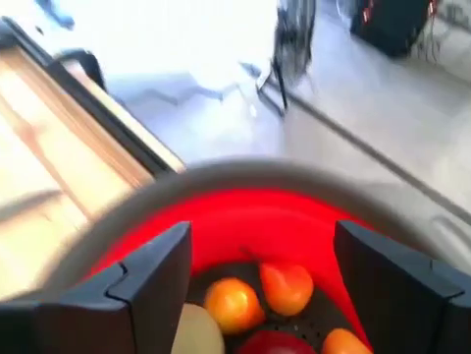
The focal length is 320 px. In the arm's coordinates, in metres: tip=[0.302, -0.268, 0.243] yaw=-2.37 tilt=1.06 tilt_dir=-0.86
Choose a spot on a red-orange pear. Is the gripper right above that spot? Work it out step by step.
Red-orange pear: at (286, 276)
Spot straight below the gripper: (243, 308)
Error right in the image ≈ 0.025 m
Error up in the image ≈ 0.020 m
Image right, in the arm's axes = (cos(yaw), sin(yaw)) = (cos(-2.37), sin(-2.37)) = (-0.717, -0.697)
Image up, in the arm's axes = (-sin(yaw), cos(yaw)) = (0.697, -0.717)
Move = error right × image right + error up × image up = 0.025 × (-0.717, -0.697) + 0.020 × (0.697, -0.717) = (-0.004, -0.032) m
Goal = tip + move = (0.302, -0.268) + (-0.004, -0.032) = (0.298, -0.300) m
Length of the move = √((-0.004)² + (-0.032)²) = 0.032 m
Lined up (within 0.02 m)? 0.032 ≥ 0.02, so no
